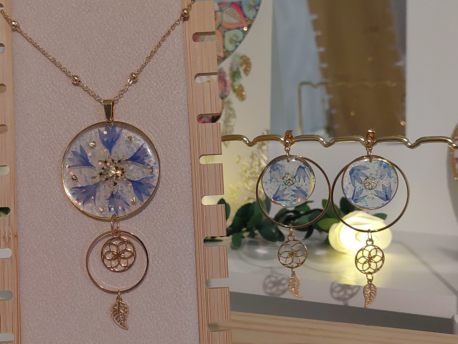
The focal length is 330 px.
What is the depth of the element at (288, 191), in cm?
15.0
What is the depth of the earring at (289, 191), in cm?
15.0
